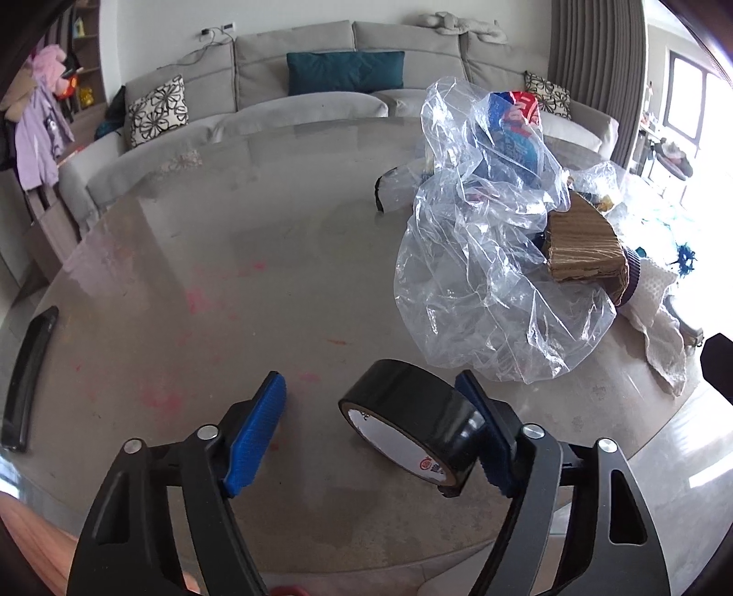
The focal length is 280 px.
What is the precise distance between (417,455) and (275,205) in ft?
0.793

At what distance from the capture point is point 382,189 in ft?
0.749

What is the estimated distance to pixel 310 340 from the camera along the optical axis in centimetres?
14.6

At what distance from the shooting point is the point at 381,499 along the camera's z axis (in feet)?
0.306

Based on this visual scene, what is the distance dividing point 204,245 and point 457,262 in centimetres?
20.8

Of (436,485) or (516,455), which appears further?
(436,485)

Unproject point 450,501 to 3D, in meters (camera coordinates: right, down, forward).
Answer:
(0.033, 0.078, 0.091)

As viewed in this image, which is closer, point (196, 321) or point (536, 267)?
point (536, 267)

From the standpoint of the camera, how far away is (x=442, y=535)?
8.1 cm

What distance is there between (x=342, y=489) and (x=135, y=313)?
0.625 feet

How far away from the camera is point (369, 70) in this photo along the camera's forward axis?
1143 millimetres

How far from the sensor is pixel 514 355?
99 mm

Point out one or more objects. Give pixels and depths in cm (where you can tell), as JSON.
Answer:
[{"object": "big crumpled clear plastic bag", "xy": [486, 284]}, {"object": "round grey tabletop", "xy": [193, 257], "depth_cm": 20.1}]

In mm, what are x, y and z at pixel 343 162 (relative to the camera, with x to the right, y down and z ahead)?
(-29, -180, 321)

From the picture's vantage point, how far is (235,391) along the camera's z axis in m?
0.125

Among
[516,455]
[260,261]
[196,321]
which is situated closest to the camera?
[516,455]

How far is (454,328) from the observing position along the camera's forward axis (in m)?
0.112

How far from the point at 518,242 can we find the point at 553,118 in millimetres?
1816
